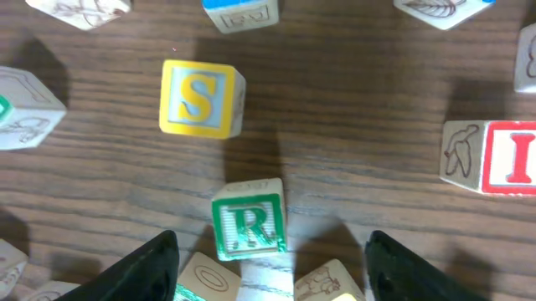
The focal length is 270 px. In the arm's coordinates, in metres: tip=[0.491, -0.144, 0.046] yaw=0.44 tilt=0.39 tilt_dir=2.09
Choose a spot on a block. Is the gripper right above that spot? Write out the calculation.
Block: at (248, 203)
Going straight down, the gripper lands at: (269, 227)
Offset right in the picture: about -0.009 m
Offset up in the picture: about 0.010 m
Picture right, in the arm's axes = (cos(yaw), sin(yaw)) = (cos(0.44), sin(0.44)) = (0.905, 0.426)
Picture up, in the arm's axes = (-sin(yaw), cos(yaw)) = (-0.426, 0.905)
Move = offset right * picture right + offset up * picture up = -0.009 * (0.905, 0.426) + 0.010 * (-0.426, 0.905) = (-0.012, 0.005) m
Goal = tip + move = (0.491, -0.144) + (-0.012, 0.005) = (0.479, -0.139) m
Distance to move = sqrt((-0.012)^2 + 0.005^2) = 0.013 m
Lined up (within 0.02 m)? 0.013 < 0.02, so yes
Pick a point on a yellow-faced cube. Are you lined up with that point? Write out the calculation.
Yellow-faced cube: at (203, 86)
Going straight down, the gripper lands at: (269, 227)
Offset right in the picture: about -0.027 m
Offset up in the picture: about 0.058 m
Picture right, in the arm's axes = (cos(yaw), sin(yaw)) = (cos(0.44), sin(0.44)) = (0.905, 0.426)
Picture up, in the arm's axes = (-sin(yaw), cos(yaw)) = (-0.426, 0.905)
Move = offset right * picture right + offset up * picture up = -0.027 * (0.905, 0.426) + 0.058 * (-0.426, 0.905) = (-0.049, 0.041) m
Goal = tip + move = (0.491, -0.144) + (-0.049, 0.041) = (0.442, -0.103) m
Distance to move = sqrt((-0.049)^2 + 0.041^2) = 0.064 m
Lined up (within 0.02 m)? 0.064 >= 0.02, so no
